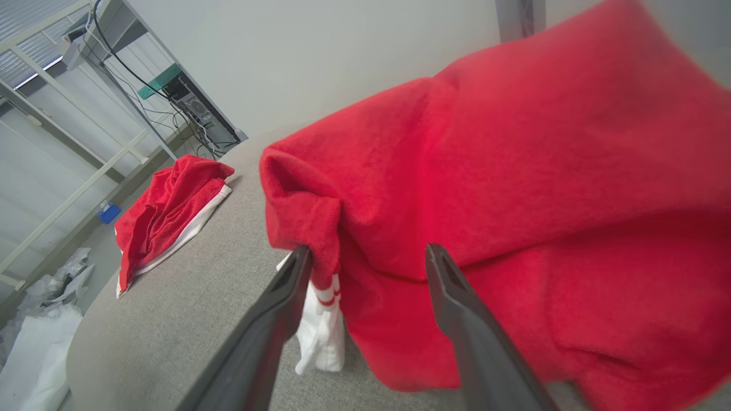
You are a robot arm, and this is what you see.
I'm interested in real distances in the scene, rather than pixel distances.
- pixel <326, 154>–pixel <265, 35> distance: 75.2 cm
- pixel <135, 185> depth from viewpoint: 209.8 cm
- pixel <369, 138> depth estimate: 12.0 cm
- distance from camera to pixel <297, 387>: 16.1 cm
